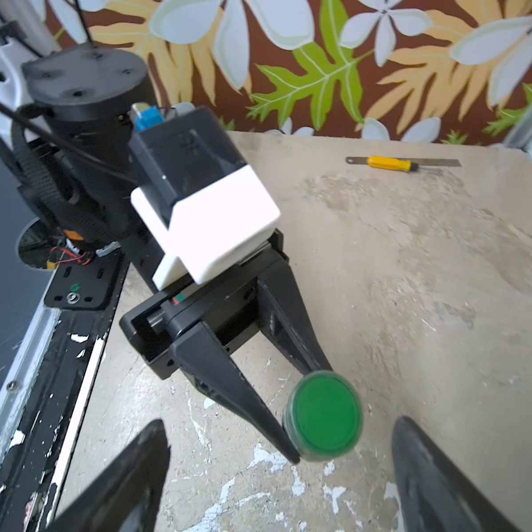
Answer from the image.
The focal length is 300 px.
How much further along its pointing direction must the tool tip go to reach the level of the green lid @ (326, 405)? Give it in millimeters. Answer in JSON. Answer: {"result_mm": 29}
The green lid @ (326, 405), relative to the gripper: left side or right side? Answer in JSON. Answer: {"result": "right"}
